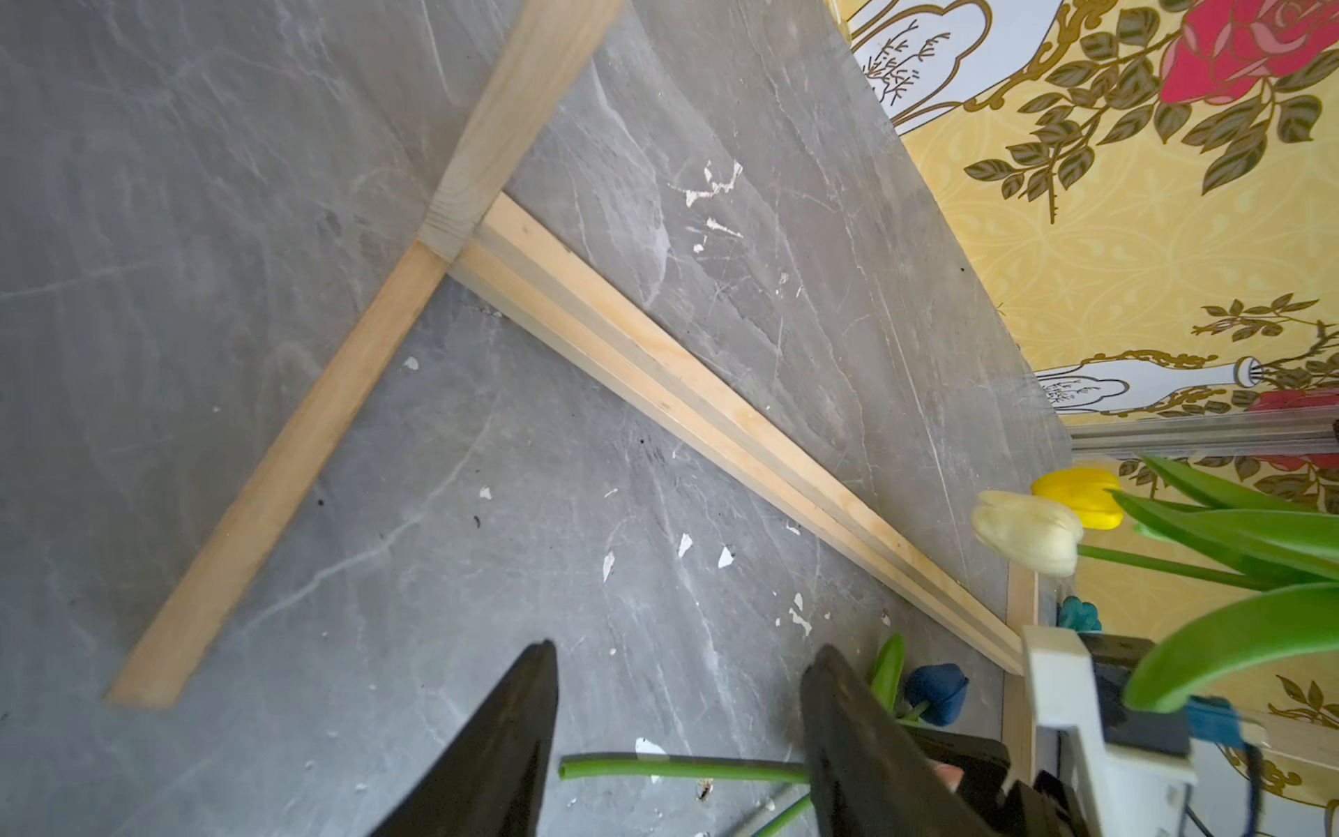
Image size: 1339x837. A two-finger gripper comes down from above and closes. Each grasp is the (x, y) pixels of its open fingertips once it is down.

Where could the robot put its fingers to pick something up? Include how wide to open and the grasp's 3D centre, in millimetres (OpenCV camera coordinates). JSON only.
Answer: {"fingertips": [[878, 631], [890, 677]], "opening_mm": 32, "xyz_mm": [144, 159, 320]}

